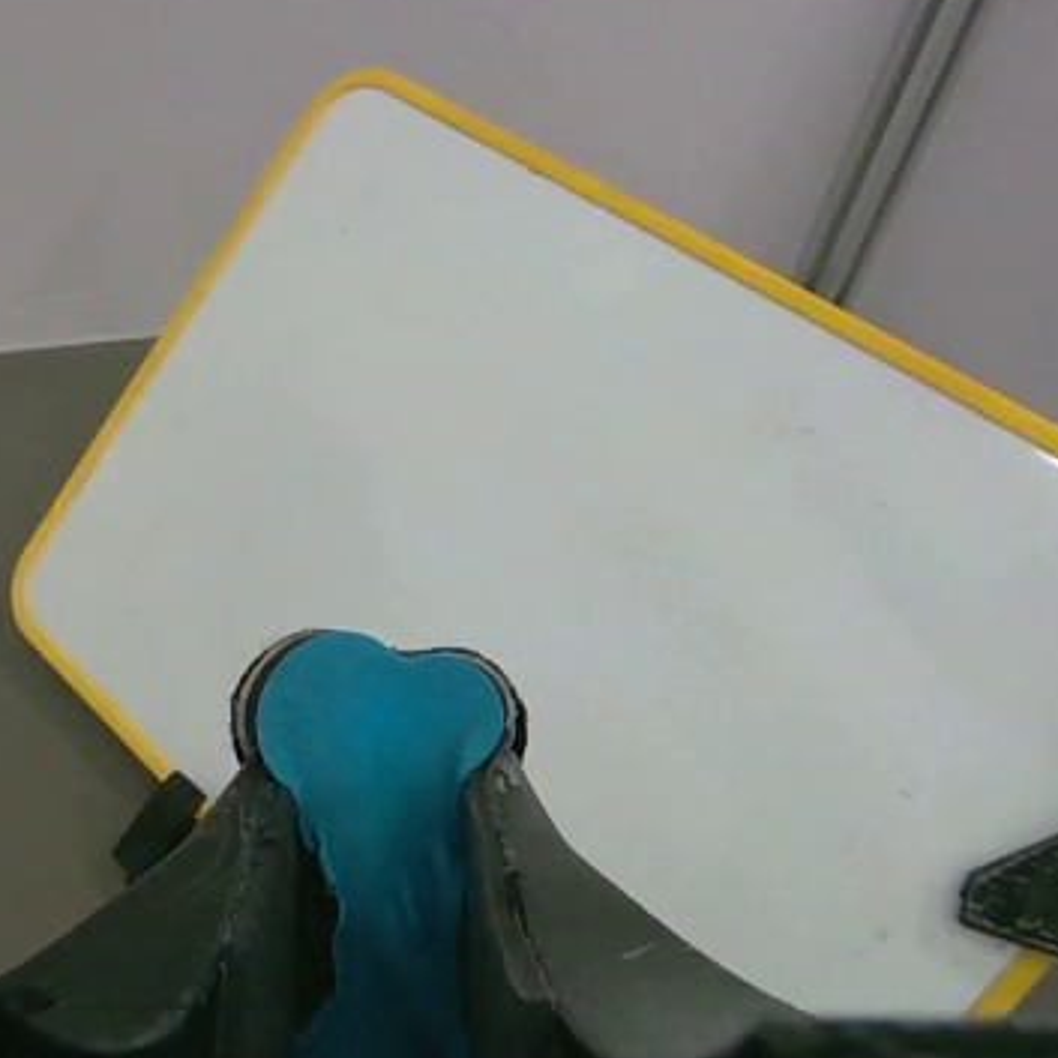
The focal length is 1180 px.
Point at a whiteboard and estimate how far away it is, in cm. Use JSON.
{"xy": [834, 627], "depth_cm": 27.3}
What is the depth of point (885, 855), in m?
0.26
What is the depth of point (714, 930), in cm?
28.1
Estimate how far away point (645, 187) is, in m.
0.66
